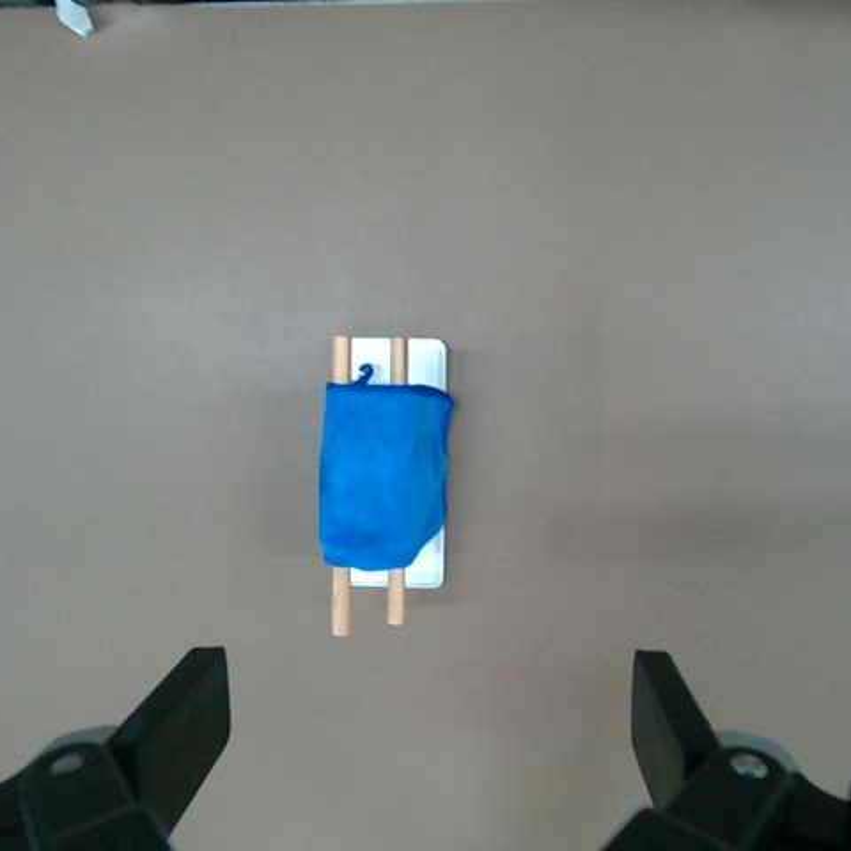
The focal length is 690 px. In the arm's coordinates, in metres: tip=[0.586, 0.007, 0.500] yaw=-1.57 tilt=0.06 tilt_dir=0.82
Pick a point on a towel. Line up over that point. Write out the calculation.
Towel: pixel (378, 474)
Spot straight below the gripper: (485, 470)
Gap right in the image ≈ -0.082 m
Gap up in the image ≈ 0.012 m
Image right, in the arm's axes = (cos(yaw), sin(yaw)) = (cos(-1.57), sin(-1.57)) = (0.001, -1.000)
Image up, in the arm's axes = (-sin(yaw), cos(yaw)) = (1.000, 0.001)
Move = gap right × image right + gap up × image up = -0.082 × (0.001, -1.000) + 0.012 × (1.000, 0.001) = (0.012, 0.082) m
New position = tip + move = (0.586, 0.007) + (0.012, 0.082) = (0.598, 0.089) m
Length of the move = √(0.012² + 0.082²) = 0.083 m
Lined up before the move (within 0.02 m)? 0.083 ≥ 0.02, so no
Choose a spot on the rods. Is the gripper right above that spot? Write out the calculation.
Rods: pixel (343, 612)
Spot straight below the gripper: (485, 470)
Gap right in the image ≈ -0.116 m
Gap up in the image ≈ -0.101 m
Image right, in the arm's axes = (cos(yaw), sin(yaw)) = (cos(-1.57), sin(-1.57)) = (0.001, -1.000)
Image up, in the arm's axes = (-sin(yaw), cos(yaw)) = (1.000, 0.001)
Move = gap right × image right + gap up × image up = -0.116 × (0.001, -1.000) + (-0.101) × (1.000, 0.001) = (-0.101, 0.116) m
New position = tip + move = (0.586, 0.007) + (-0.101, 0.116) = (0.485, 0.123) m
Length of the move = √((-0.101)² + 0.116²) = 0.154 m
Lined up (within 0.02 m)? 0.154 ≥ 0.02, so no
